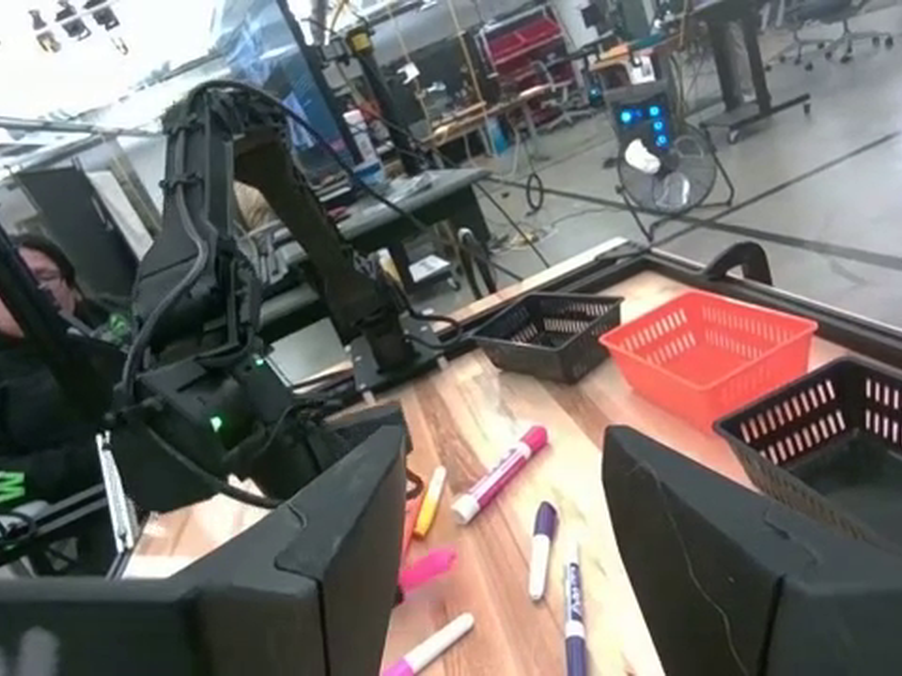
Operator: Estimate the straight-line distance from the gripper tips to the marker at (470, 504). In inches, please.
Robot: 16.2
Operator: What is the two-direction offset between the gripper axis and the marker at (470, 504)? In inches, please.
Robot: right: 0.4 and down: 9.7
